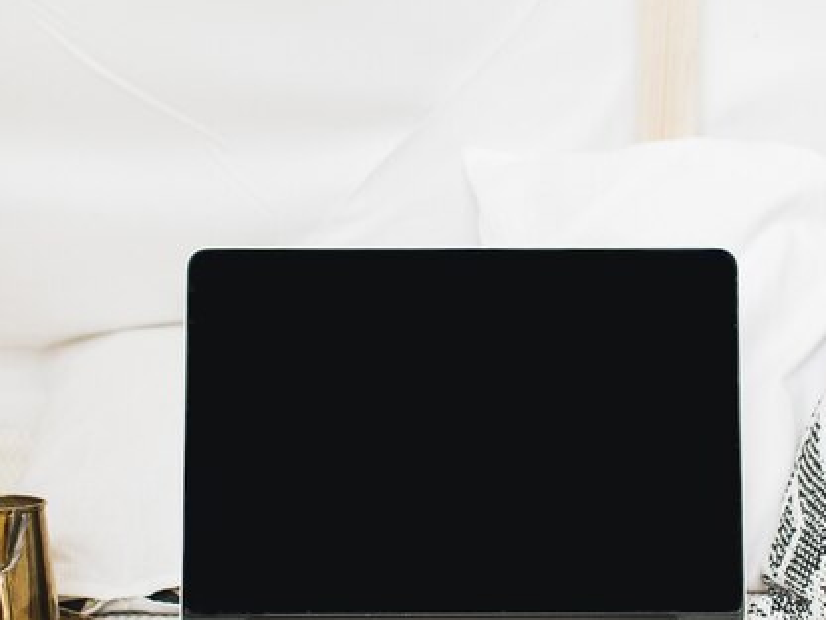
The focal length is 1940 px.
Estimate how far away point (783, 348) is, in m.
1.182
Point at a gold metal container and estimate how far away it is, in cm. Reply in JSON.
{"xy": [20, 569], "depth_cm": 100.5}
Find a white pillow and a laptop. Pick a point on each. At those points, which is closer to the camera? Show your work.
White pillow: pixel (735, 215), depth ≈ 119.9 cm
Laptop: pixel (465, 499), depth ≈ 107.8 cm
Compare the depths: 107.8 < 119.9
Answer: laptop
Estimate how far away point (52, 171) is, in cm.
134.0
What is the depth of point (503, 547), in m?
1.072
